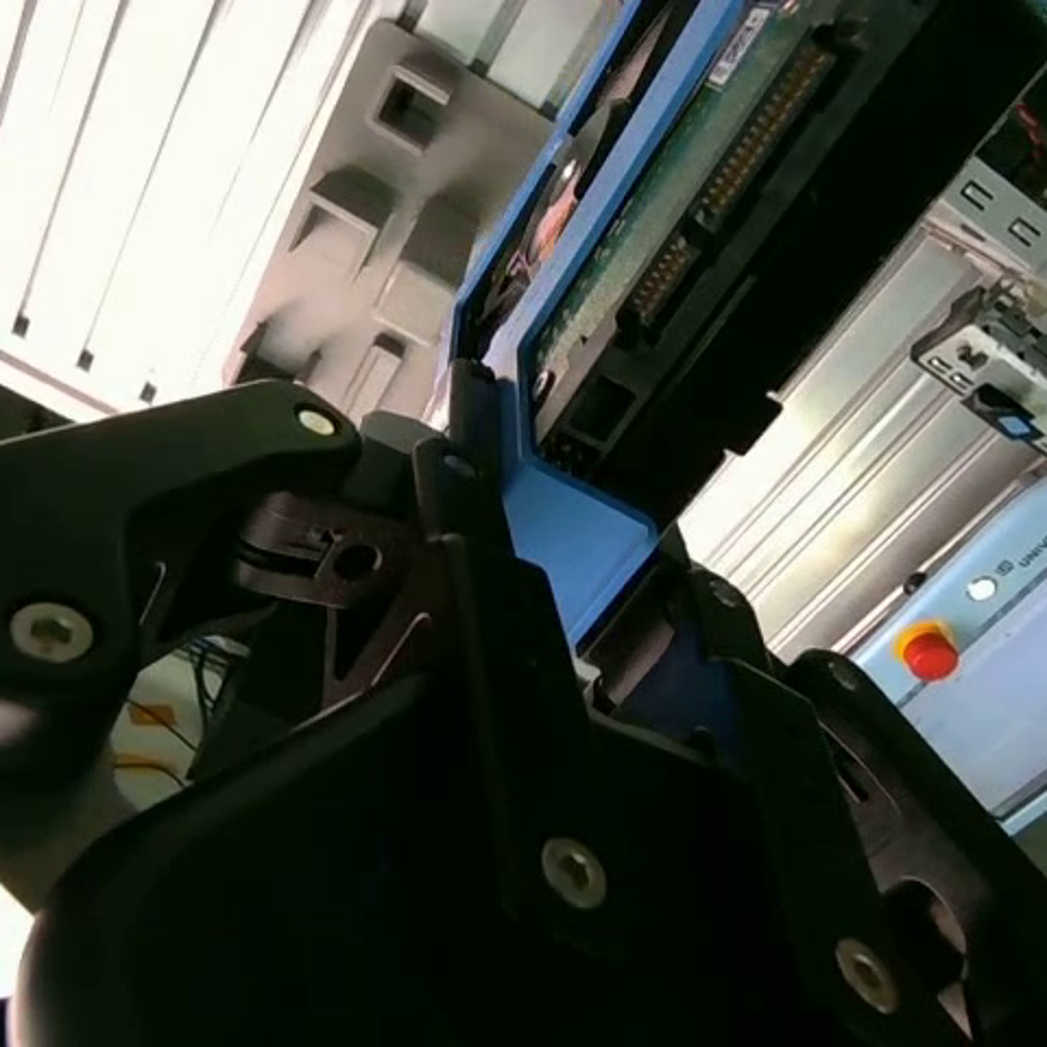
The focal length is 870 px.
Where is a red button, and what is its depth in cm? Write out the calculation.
Position in the image: (932, 659)
Endpoints: (907, 669), (954, 646)
Apparent size = √((954 − 907)² + (669 − 646)²) = 52 px
Physical size ≈ 3.0 cm
Distance from the camera = focal length × physical size / apparent size = 870 × 3.0 / 52 = 50.2 cm
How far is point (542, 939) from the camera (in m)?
0.064
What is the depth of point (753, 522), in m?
0.546
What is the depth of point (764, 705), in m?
0.100
